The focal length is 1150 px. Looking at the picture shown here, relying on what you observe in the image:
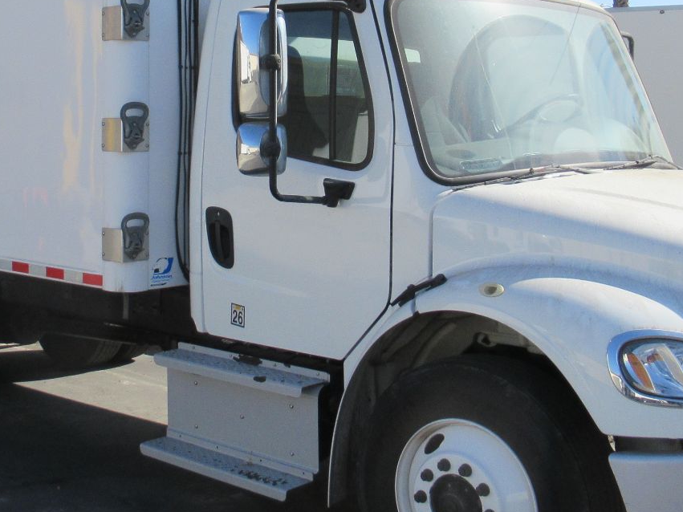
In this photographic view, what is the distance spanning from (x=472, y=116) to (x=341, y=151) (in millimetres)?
542

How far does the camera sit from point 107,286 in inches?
205

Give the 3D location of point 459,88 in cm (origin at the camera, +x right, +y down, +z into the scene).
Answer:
(47, -67, 465)

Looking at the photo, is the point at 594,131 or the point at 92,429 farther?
the point at 92,429

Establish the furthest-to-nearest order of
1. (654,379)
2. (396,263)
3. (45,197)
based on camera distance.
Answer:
(45,197)
(396,263)
(654,379)

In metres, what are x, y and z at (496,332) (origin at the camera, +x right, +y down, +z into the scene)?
(0.57, 0.28, 4.38)

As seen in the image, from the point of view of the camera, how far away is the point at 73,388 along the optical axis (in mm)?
8315

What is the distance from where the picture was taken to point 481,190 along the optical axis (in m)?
4.44

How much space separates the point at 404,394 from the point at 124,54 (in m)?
1.98

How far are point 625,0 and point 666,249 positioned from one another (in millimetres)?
27422

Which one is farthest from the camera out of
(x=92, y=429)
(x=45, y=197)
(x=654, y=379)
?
(x=92, y=429)

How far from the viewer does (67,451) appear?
6.68 meters

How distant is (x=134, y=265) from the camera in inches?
204

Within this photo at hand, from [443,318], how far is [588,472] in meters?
0.84

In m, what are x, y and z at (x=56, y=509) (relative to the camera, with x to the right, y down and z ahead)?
(-1.41, 1.25, 5.66)

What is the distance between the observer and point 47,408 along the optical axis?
25.2ft

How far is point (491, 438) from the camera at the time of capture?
416 centimetres

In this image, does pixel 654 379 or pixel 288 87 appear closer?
pixel 654 379

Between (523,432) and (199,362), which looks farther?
(199,362)

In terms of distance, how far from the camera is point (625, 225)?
414 centimetres

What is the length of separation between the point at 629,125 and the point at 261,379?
6.57 feet

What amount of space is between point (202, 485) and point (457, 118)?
260 cm

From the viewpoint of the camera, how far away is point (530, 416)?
401 centimetres
